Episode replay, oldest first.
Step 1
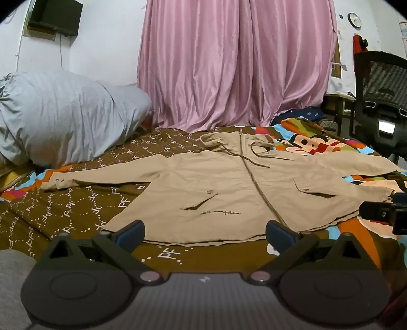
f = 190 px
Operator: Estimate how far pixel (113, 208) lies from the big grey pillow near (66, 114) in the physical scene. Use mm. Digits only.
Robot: 559
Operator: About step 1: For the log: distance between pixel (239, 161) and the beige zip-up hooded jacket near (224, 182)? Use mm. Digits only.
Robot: 177
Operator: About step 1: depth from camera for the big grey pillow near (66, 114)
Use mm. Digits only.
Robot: 614
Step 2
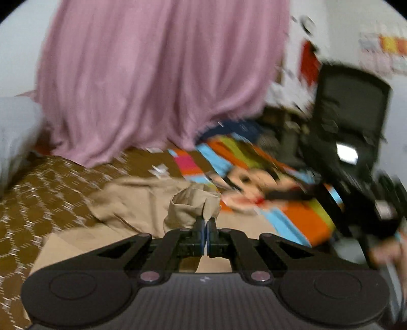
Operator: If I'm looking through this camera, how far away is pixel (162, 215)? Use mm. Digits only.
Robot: 436
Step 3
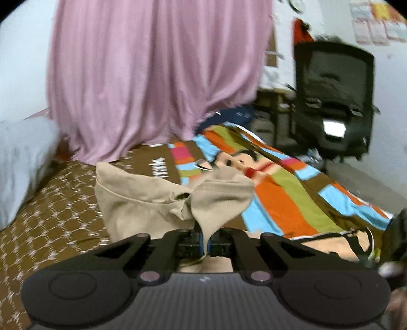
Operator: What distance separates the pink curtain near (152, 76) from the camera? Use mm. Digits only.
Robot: 1100
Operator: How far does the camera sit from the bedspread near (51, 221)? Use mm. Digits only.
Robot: 511
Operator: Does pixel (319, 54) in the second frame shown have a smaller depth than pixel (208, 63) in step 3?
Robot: no
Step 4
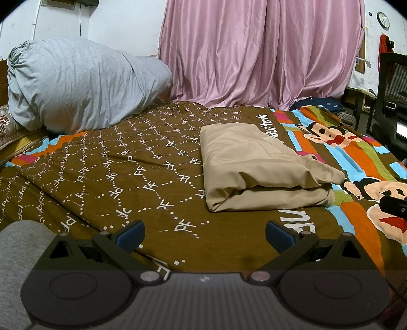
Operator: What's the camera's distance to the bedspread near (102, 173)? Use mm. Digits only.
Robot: 413
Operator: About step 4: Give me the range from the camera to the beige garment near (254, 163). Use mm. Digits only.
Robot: 307
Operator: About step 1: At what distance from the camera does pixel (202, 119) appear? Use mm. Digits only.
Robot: 1204
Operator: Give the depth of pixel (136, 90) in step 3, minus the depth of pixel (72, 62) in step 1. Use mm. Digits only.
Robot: -247
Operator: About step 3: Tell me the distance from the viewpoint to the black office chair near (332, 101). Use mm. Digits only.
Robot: 737
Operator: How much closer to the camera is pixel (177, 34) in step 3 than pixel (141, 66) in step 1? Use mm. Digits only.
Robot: 263
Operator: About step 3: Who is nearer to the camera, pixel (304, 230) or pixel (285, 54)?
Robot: pixel (304, 230)
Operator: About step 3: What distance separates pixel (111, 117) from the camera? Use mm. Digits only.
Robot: 973
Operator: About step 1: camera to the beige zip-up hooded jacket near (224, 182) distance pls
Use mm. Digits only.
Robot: 508
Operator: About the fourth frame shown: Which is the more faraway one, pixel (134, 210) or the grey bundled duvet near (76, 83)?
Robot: grey bundled duvet near (76, 83)
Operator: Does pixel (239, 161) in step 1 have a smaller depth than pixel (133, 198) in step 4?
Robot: no
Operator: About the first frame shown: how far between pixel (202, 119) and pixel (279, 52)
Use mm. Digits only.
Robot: 918
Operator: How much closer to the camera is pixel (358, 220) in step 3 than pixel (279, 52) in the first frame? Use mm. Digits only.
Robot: 875
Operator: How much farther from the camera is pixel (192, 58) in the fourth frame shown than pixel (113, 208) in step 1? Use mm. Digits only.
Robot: 825
